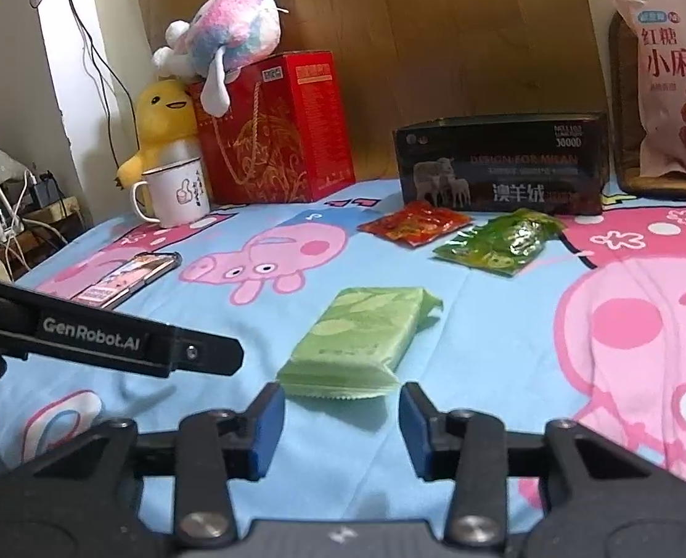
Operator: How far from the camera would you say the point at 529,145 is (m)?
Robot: 0.365m, roughly.
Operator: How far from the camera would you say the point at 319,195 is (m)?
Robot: 0.595m, roughly.
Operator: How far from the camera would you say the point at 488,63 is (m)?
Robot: 0.519m, roughly.
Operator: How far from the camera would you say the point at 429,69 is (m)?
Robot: 0.560m, roughly.
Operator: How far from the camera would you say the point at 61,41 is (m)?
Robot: 0.722m, roughly.
